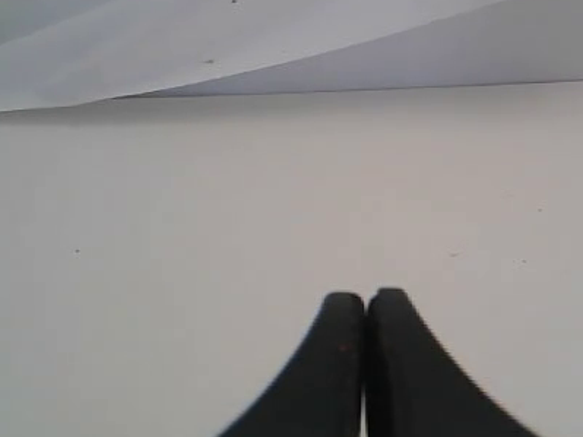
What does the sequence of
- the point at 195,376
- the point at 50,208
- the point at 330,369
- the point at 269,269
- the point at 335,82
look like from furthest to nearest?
the point at 335,82 > the point at 50,208 > the point at 269,269 > the point at 195,376 > the point at 330,369

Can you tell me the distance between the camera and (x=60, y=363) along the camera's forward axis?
406 millimetres

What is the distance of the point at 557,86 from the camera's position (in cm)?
65.7

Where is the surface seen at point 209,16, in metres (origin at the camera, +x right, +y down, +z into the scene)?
(-0.071, -0.176, 0.628)

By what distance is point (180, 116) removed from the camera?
2.207 ft

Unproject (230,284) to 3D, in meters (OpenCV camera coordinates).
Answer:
(-0.037, 0.040, 0.448)

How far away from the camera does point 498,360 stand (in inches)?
14.63

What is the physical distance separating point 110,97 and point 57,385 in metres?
0.356

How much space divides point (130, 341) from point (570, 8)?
46.7 cm

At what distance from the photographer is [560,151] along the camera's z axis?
55.4 cm

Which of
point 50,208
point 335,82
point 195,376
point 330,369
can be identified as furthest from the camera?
point 335,82

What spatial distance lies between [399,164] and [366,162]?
0.027m

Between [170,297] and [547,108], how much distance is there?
0.376 m

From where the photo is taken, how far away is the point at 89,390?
1.264 ft

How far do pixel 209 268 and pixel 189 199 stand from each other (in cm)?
9.1

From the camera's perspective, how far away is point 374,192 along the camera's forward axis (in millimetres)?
526

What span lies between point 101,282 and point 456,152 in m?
0.285

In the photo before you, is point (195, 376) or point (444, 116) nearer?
point (195, 376)

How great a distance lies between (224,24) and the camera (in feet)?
2.066

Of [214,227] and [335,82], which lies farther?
[335,82]

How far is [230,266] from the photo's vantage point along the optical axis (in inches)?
18.29

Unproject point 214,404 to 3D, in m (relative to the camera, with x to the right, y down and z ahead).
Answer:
(-0.038, 0.091, 0.368)

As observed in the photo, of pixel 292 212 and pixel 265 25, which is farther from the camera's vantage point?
pixel 265 25
